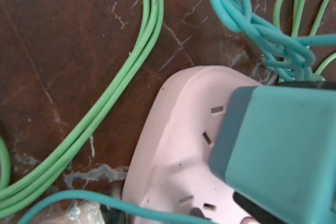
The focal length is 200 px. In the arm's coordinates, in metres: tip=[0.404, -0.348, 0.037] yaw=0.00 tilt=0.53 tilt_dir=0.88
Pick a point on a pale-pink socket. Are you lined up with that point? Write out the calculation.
Pale-pink socket: pixel (176, 162)
Where the gripper would land: (155, 222)
Error right in the image: about 0.009 m
Error up in the image: about 0.027 m
Image right, in the arm's axes = (cos(yaw), sin(yaw)) = (cos(0.00), sin(0.00)) = (1.000, 0.000)
Image up, in the arm's axes = (-sin(yaw), cos(yaw)) = (0.000, 1.000)
Move = error right * image right + error up * image up = 0.009 * (1.000, 0.000) + 0.027 * (0.000, 1.000) = (0.009, 0.027) m
New position = tip + move = (0.404, -0.348) + (0.009, 0.027) = (0.413, -0.321) m
Distance to move = sqrt(0.009^2 + 0.027^2) = 0.028 m
Lined up (within 0.02 m)? 0.028 >= 0.02, so no
